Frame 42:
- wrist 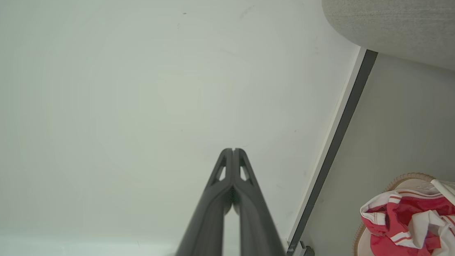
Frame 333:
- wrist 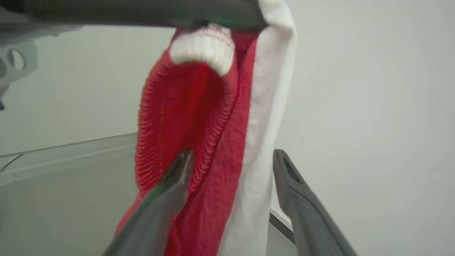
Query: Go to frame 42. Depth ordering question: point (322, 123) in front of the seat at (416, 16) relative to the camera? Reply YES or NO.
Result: NO.
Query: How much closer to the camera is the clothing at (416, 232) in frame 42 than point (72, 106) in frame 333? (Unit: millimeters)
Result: 241 millimeters.
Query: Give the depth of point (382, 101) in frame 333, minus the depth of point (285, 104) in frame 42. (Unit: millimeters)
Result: -296 millimeters.
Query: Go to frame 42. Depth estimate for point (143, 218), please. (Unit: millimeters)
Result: 915 millimeters.
